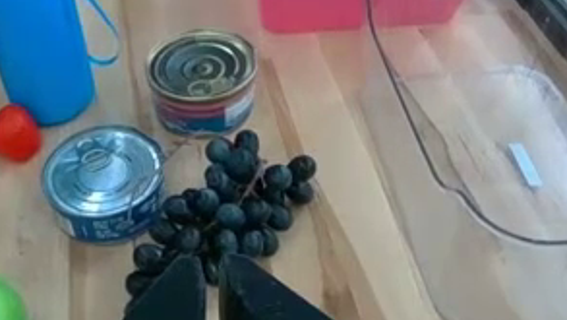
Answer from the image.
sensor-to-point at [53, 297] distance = 38.2 centimetres
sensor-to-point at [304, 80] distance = 53.6 centimetres
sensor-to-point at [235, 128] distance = 49.2 centimetres
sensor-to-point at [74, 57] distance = 45.9 centimetres
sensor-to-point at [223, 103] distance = 46.2 centimetres
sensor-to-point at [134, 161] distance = 42.5 centimetres
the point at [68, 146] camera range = 43.0 centimetres
